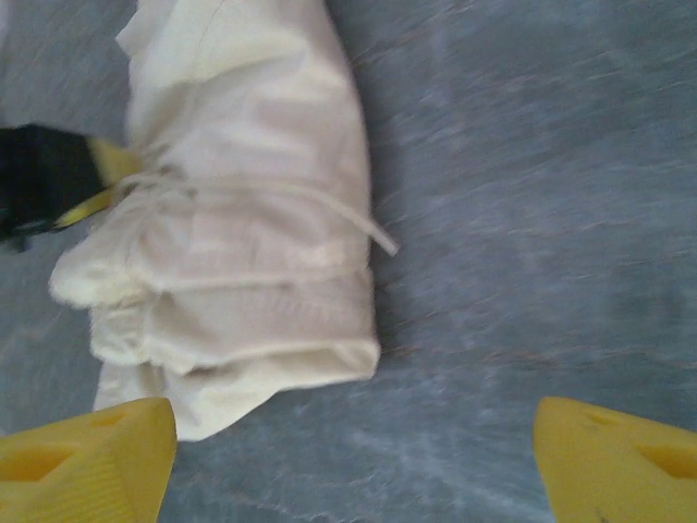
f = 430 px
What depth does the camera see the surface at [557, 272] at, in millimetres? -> Somewhere near 182 mm.
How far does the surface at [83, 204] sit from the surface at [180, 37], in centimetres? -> Somewhere around 12.3 cm.
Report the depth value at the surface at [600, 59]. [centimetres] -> Looks like 17.8 cm.
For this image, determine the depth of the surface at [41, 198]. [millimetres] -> Close to 255 mm.
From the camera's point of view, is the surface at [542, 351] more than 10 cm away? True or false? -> True.
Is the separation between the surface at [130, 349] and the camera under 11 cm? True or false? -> False.
